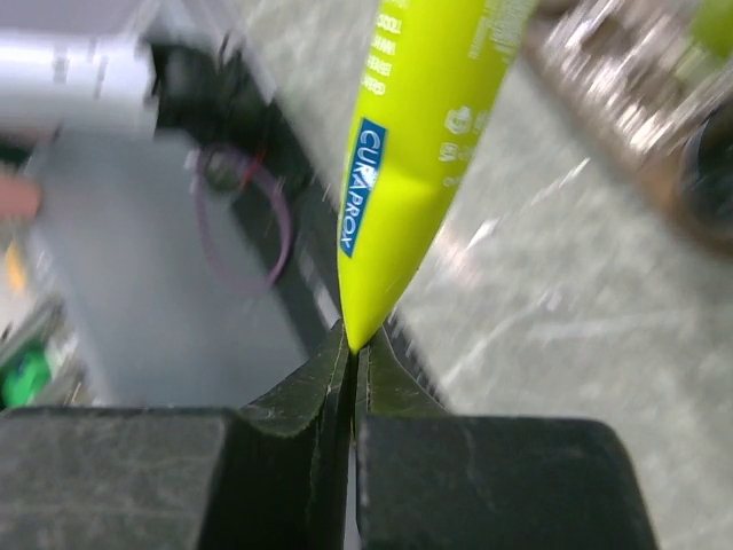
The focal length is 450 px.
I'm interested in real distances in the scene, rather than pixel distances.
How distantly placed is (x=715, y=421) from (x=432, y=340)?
0.229m

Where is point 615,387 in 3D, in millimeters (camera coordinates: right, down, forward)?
(196, 94, 364)

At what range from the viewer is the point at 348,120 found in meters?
0.481

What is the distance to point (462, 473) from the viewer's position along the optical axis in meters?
0.031

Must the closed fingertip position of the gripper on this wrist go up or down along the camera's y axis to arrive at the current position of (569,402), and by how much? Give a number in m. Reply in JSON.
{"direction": "down", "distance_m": 0.092}

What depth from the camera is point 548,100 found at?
38.8cm

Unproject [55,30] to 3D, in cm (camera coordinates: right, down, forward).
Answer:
(-43.8, -33.2, 61.2)

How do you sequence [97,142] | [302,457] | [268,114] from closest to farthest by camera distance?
[302,457] < [268,114] < [97,142]

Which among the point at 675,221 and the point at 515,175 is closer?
the point at 675,221

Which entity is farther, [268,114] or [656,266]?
[268,114]

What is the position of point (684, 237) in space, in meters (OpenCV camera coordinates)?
(0.238, -0.027, 0.342)

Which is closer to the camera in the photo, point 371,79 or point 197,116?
point 371,79

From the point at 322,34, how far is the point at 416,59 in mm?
472

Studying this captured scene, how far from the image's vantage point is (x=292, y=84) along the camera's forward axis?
0.515 m

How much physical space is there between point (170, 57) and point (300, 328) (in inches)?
11.50

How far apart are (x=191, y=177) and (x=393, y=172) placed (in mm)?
553

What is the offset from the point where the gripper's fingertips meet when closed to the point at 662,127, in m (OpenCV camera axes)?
(0.195, -0.114, 0.144)

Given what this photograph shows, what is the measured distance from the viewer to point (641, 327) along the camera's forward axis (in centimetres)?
35.6

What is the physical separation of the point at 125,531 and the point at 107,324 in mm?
745

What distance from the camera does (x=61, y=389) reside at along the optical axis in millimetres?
682

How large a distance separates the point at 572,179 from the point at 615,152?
0.038 m

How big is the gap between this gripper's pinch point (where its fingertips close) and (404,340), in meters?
0.305

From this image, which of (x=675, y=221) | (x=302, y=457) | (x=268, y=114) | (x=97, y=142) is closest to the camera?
(x=302, y=457)

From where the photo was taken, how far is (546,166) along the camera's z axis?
38.9 centimetres

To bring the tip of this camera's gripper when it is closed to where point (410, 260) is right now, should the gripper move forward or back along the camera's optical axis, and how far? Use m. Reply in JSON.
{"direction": "back", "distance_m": 0.042}

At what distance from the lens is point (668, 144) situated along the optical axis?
30.1 centimetres

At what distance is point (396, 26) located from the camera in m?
0.086
